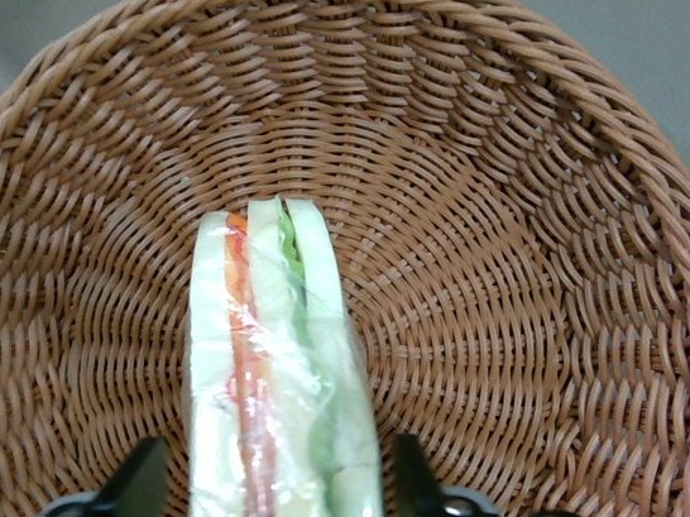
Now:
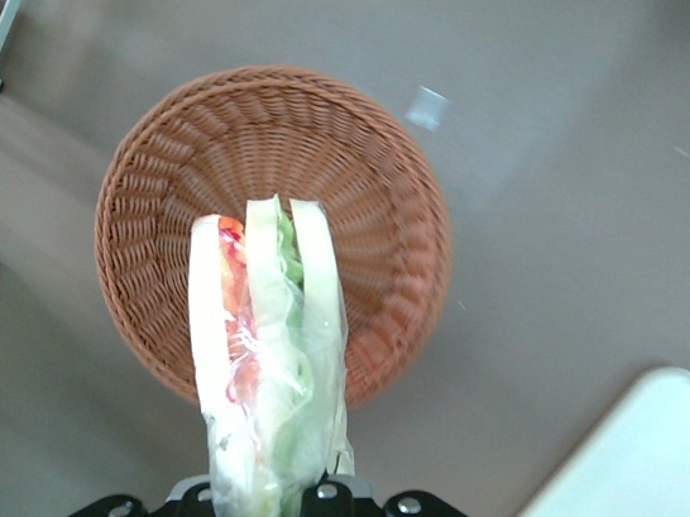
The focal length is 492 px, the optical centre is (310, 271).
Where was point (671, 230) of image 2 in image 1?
out of view
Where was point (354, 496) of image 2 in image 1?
on the gripper
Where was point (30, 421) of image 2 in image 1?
out of view
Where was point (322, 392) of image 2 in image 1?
moved
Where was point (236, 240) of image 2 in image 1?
moved
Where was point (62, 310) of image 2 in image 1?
out of view
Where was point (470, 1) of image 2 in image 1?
out of view
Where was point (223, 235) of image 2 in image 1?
moved
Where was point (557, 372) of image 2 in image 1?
out of view
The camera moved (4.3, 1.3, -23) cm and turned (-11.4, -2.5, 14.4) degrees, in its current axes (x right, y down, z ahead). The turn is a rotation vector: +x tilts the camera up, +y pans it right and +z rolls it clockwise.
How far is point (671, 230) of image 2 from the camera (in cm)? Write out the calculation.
Same point in image 1: out of view, so can't triangulate
Depth by eye ≈ 42.3 cm
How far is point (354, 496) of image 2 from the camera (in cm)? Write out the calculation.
Same point in image 1: it moves with the camera, so can't triangulate
Depth by eye ≈ 11.6 cm
